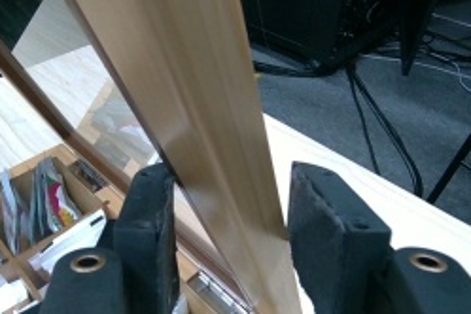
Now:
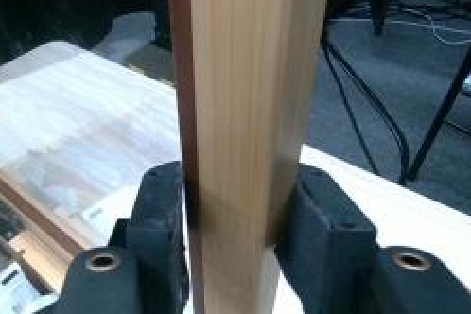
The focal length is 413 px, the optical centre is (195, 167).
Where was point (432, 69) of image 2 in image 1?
[453, 114]
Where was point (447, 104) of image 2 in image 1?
[466, 148]
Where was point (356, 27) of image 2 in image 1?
[384, 65]
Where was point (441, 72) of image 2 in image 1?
[462, 119]
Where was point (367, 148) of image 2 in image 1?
hidden
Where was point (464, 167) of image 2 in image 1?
out of view
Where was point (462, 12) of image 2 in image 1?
out of view
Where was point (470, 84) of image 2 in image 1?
out of view
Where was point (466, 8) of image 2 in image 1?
out of view
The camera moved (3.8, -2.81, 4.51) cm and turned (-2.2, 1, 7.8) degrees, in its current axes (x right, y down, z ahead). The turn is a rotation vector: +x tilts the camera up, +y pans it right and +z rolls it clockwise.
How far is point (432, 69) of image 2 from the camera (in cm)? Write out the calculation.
Match in image 1: (453, 114)
Lens distortion: small
With the camera's turn undone = (453, 114) rotated by (2.2, -1, -7.8) degrees = (434, 64)
Parallax in y = 64 - 69 = -5 px, too small to triangulate
Estimated depth ≈ 151.2 cm
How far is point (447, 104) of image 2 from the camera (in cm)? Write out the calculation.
Match in image 1: (466, 148)
Lens distortion: small
With the camera's turn undone = (466, 148) rotated by (2.2, -1, -7.8) degrees = (451, 97)
Parallax in y = 97 - 104 = -7 px, too small to triangulate
Estimated depth ≈ 101.1 cm
